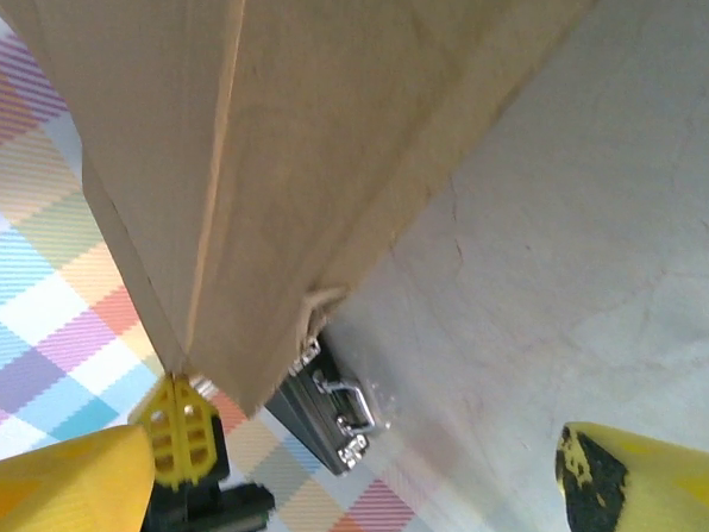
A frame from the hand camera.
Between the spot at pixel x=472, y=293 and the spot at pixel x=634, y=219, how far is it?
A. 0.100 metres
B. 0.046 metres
A
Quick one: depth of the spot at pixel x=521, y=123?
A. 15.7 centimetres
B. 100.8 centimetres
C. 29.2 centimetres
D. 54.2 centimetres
A
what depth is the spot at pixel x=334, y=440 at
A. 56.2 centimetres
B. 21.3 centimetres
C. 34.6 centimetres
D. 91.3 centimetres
A
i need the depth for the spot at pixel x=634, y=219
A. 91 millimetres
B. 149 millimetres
B
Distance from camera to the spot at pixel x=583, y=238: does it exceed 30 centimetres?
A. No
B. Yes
A
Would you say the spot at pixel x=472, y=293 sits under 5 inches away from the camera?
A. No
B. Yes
A
